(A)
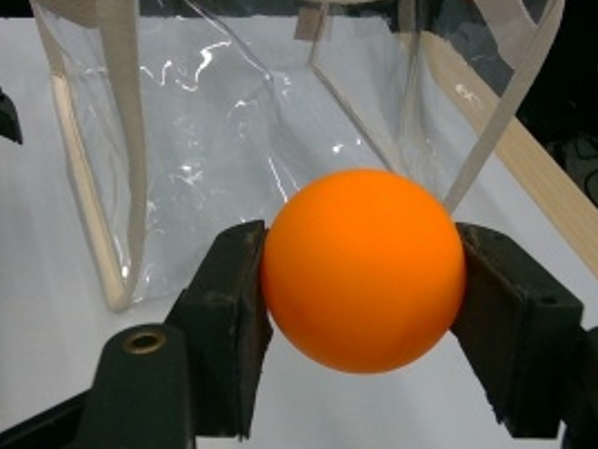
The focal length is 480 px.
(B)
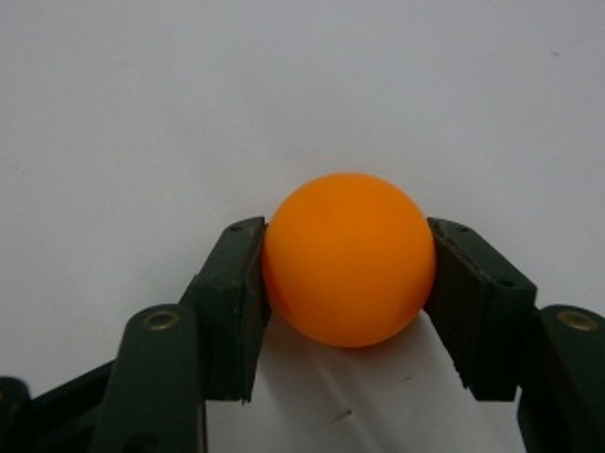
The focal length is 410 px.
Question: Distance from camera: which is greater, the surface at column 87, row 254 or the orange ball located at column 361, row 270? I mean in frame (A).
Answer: The surface at column 87, row 254, it's more distant.

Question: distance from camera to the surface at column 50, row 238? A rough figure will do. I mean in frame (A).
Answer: The surface at column 50, row 238 sits about 289 millimeters away.

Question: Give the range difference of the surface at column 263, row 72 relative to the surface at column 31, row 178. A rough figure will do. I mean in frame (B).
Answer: About 21 millimeters further away.

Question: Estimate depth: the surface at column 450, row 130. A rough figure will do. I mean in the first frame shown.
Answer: The surface at column 450, row 130 sits about 447 millimeters away.

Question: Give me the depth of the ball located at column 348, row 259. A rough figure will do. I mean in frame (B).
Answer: About 69 millimeters from the camera.

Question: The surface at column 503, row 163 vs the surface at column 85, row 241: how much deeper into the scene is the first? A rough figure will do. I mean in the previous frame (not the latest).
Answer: Something like 174 millimeters.

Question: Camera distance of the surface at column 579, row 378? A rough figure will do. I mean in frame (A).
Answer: It's 67 millimeters away.

